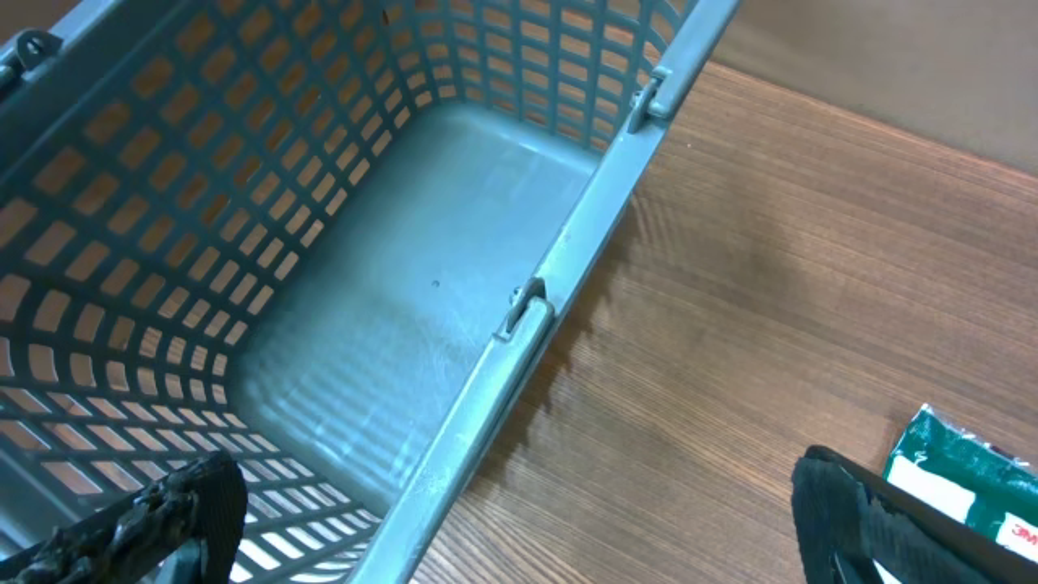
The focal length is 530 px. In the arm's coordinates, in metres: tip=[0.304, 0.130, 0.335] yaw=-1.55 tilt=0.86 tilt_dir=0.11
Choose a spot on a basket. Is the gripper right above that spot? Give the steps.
Basket: at (318, 179)
Where the gripper would land: (561, 505)
Gap right in the image ≈ -0.195 m
Gap up in the image ≈ 0.251 m
Image right, in the arm's axes = (cos(yaw), sin(yaw)) = (cos(-1.55), sin(-1.55)) = (0.021, -1.000)
Image up, in the arm's axes = (-sin(yaw), cos(yaw)) = (1.000, 0.021)
Move = gap right × image right + gap up × image up = -0.195 × (0.021, -1.000) + 0.251 × (1.000, 0.021) = (0.247, 0.200) m
Goal = tip + move = (0.304, 0.130) + (0.247, 0.200) = (0.551, 0.330) m
Length of the move = √(0.247² + 0.200²) = 0.318 m
Lined up (within 0.02 m)? 0.318 ≥ 0.02, so no
